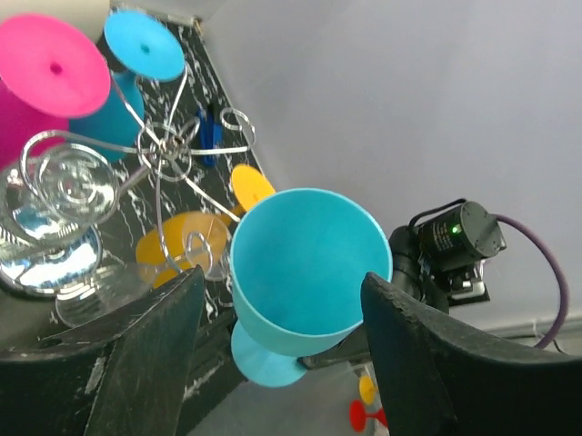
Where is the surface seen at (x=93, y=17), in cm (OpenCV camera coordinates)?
(-26.8, -28.4, 49.3)

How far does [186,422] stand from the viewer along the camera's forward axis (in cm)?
57.8

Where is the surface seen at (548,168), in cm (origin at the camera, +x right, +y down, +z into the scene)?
(48.7, -9.6, 64.8)

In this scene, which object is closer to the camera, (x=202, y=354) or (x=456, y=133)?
(x=202, y=354)

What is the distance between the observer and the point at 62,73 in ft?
0.86

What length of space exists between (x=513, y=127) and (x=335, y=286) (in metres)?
0.63

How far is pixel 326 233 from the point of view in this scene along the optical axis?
218 mm

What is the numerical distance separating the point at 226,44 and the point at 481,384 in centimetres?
109.5

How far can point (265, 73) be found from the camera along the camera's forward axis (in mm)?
949

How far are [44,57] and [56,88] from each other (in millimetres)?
23

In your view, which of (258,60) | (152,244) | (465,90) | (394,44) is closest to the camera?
(152,244)

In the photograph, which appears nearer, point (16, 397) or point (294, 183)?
point (16, 397)

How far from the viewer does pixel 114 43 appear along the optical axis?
31.5cm

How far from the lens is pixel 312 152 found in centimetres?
92.4

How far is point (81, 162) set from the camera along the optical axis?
24.0cm

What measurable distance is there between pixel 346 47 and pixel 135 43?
0.61m

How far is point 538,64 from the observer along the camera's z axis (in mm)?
623
